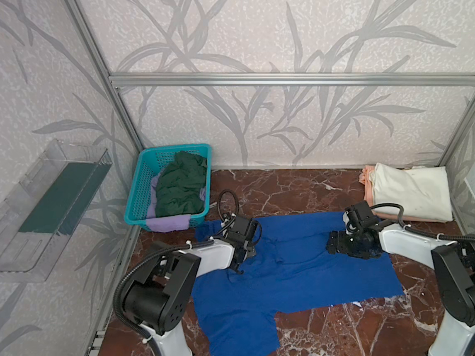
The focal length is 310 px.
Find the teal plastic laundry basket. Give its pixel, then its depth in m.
(149, 161), 1.177 m
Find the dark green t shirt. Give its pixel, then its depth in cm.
(180, 185), 108.7 cm
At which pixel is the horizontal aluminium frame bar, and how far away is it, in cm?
(456, 79), 96.6 cm
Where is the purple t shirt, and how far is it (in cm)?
(164, 224), 94.3 cm
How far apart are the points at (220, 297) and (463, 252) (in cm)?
65.0
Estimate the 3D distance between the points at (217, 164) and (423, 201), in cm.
81.2
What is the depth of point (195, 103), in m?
1.060
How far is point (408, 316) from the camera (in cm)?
86.5
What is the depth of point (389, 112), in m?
1.099
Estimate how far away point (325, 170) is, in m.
1.239
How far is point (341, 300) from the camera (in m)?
0.890
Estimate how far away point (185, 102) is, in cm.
105.5
